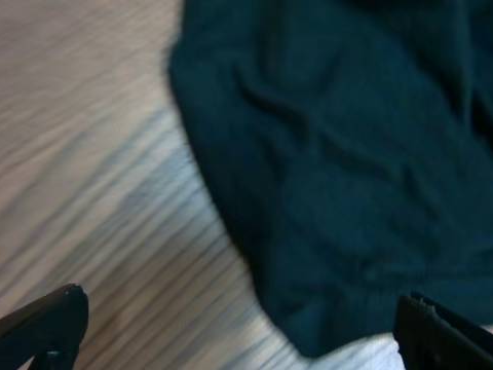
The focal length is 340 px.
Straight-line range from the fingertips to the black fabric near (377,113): 13.2 centimeters.
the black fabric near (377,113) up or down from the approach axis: Up.
